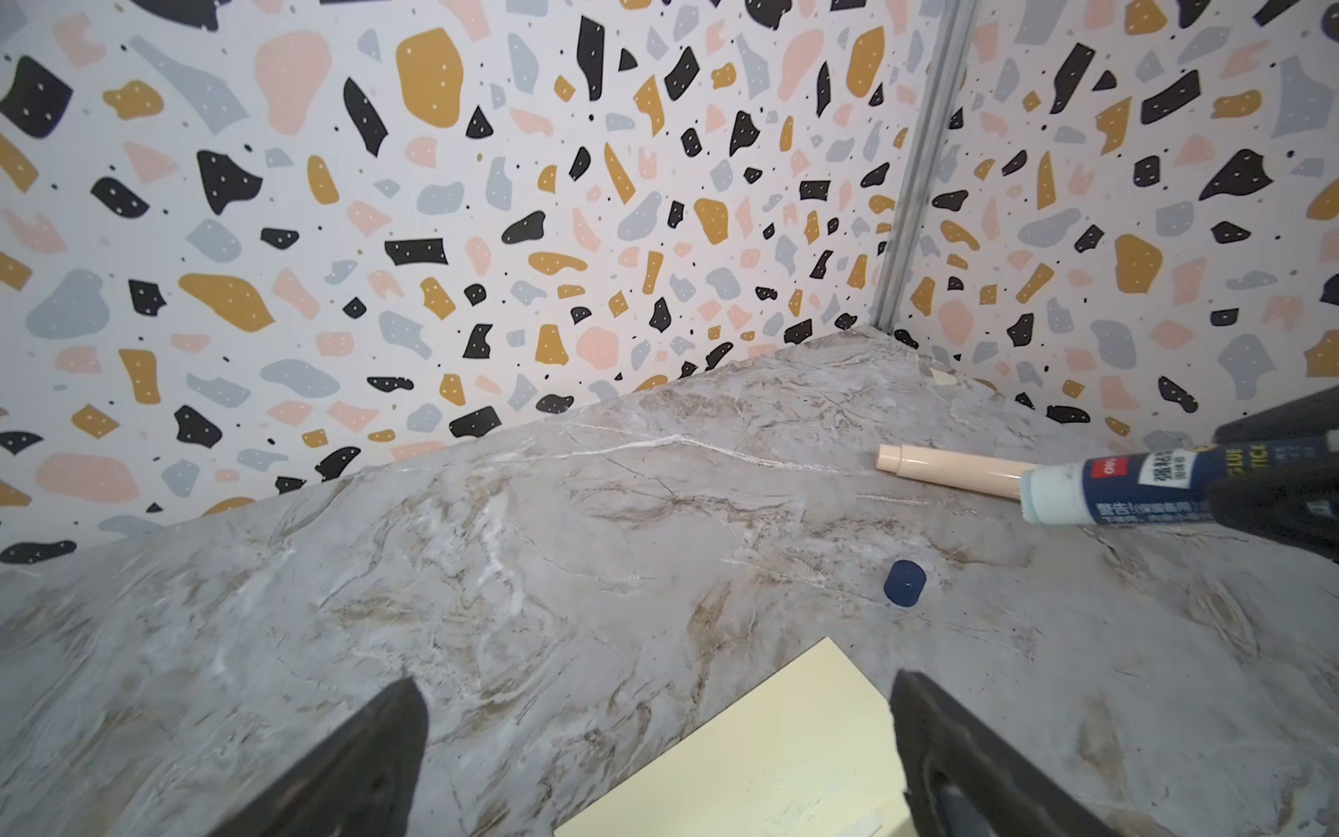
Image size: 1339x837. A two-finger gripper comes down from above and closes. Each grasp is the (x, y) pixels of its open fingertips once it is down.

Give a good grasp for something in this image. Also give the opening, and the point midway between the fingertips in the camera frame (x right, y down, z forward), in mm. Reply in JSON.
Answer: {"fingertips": [[890, 554], [916, 628]], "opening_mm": 67, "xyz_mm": [196, 112, 379]}

